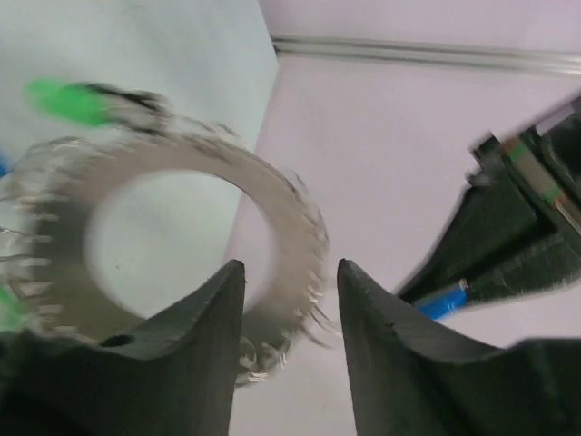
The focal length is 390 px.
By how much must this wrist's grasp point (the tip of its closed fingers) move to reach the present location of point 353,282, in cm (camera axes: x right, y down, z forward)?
(1.8, 0.1, -3.7)

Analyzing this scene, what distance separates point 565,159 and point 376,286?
4.34 inches

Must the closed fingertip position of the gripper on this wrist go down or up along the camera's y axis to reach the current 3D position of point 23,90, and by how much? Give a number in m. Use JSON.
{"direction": "up", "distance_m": 0.112}

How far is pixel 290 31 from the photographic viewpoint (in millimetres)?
797

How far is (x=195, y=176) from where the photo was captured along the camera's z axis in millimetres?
555

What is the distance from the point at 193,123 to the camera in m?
0.525

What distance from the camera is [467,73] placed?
734 mm

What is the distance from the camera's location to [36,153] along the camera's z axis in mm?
306

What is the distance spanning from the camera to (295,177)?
28.98 inches

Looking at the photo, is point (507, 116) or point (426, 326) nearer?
point (426, 326)

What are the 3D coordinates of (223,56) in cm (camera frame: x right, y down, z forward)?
(-9.9, -23.8, 57.6)

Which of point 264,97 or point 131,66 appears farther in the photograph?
point 264,97

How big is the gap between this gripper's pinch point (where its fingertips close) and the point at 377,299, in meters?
0.055

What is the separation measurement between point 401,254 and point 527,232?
50.3 cm

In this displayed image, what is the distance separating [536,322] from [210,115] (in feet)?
1.905

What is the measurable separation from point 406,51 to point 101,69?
58.9 centimetres

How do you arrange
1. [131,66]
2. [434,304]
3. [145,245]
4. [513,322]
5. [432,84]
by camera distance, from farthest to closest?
[432,84]
[513,322]
[145,245]
[131,66]
[434,304]

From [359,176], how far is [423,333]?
2.134 ft

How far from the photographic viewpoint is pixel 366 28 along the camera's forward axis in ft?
2.436

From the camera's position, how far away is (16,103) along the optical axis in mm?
284

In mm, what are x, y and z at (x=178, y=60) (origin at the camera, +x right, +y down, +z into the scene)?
(-135, -189, 468)

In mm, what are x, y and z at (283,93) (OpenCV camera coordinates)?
(-14, -255, 798)

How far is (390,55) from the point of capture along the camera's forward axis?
761 mm

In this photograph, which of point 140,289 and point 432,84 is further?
point 432,84

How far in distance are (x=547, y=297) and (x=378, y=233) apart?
0.277 metres

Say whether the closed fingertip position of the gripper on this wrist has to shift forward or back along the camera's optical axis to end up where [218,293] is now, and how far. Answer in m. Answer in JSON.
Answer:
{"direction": "back", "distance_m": 0.048}

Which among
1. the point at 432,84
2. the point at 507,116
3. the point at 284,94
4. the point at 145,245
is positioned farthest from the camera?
the point at 284,94
